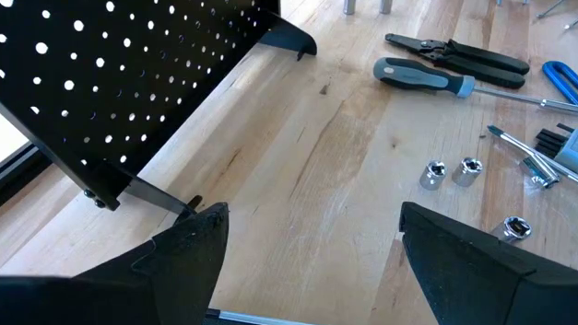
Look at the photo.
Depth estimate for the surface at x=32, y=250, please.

23.4 centimetres, roughly.

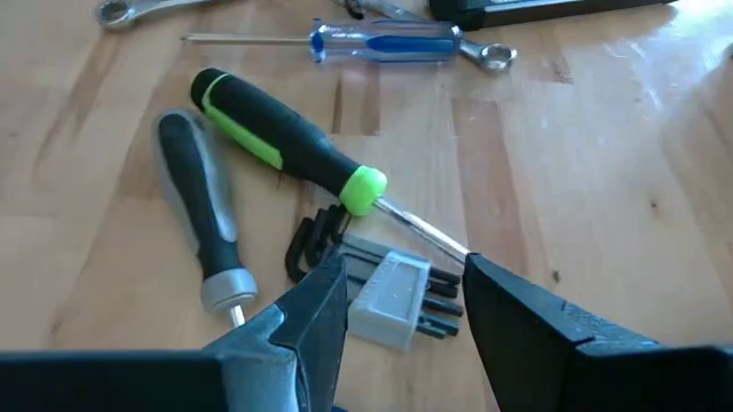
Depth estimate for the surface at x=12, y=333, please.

14.8 centimetres, roughly.

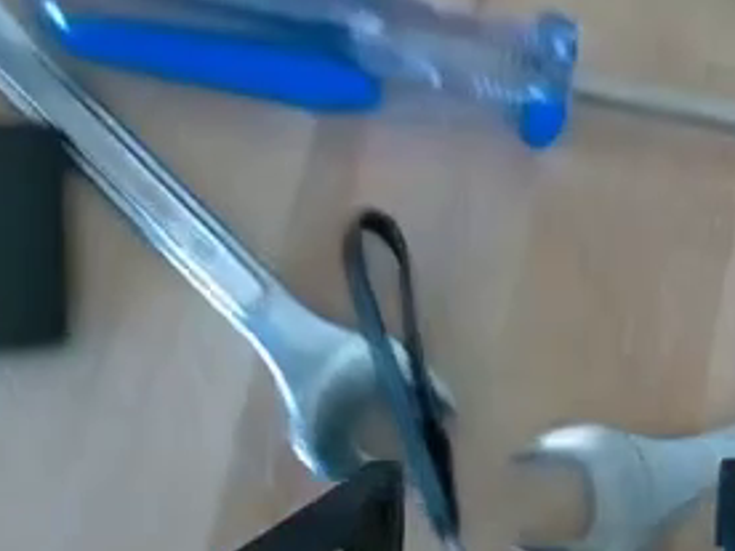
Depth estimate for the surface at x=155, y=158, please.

16.6 centimetres, roughly.

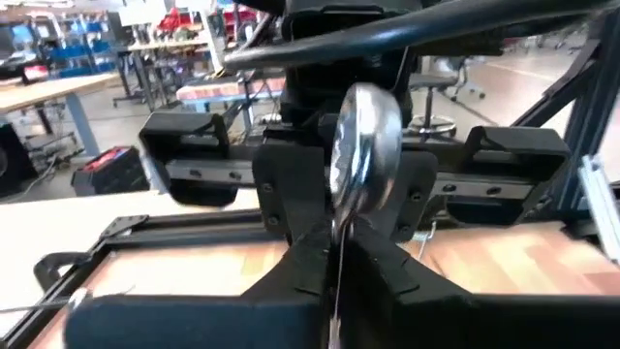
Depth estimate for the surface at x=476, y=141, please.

13.1 centimetres, roughly.

